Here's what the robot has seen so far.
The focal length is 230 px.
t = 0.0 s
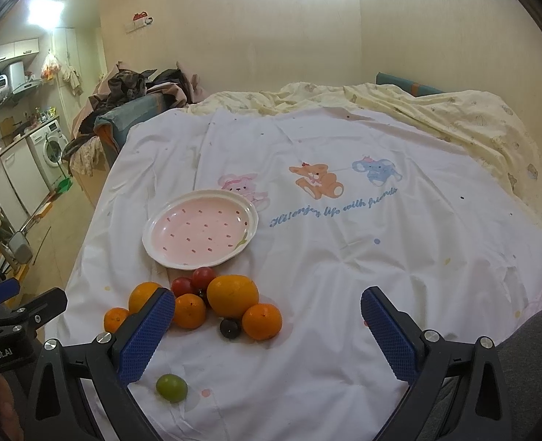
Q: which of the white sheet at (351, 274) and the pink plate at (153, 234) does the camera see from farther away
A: the pink plate
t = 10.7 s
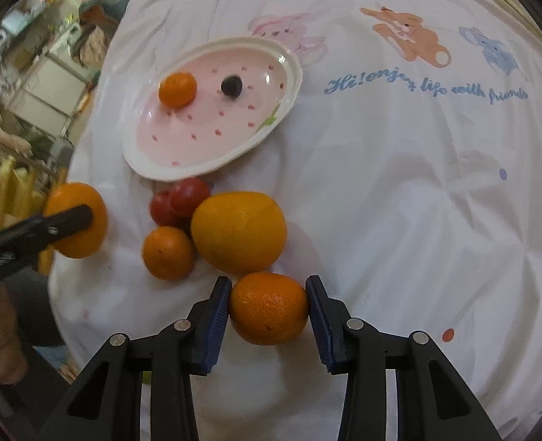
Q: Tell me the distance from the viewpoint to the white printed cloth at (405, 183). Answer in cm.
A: 14.0 centimeters
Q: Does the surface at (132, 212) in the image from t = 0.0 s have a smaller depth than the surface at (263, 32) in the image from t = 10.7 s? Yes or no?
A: no
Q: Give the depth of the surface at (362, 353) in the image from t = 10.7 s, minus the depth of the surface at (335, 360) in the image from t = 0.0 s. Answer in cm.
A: -13.5 centimeters
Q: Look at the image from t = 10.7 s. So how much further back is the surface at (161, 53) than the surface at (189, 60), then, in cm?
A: 3.3 centimeters
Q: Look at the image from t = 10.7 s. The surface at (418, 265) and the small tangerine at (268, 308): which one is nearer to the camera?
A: the small tangerine at (268, 308)
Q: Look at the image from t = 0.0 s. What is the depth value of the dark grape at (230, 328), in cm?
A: 23.0 centimeters
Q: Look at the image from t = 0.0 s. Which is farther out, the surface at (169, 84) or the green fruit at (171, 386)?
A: the surface at (169, 84)
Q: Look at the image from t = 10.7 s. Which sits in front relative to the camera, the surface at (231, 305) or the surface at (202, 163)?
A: the surface at (231, 305)
